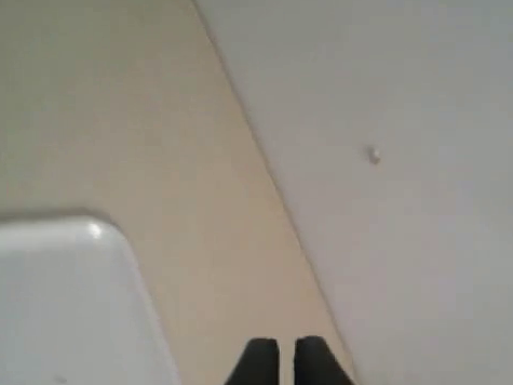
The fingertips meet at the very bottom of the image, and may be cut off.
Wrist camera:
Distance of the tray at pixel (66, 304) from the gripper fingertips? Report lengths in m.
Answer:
Something like 0.297 m.
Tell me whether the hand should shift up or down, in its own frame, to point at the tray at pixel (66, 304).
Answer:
It's down in the gripper's frame.
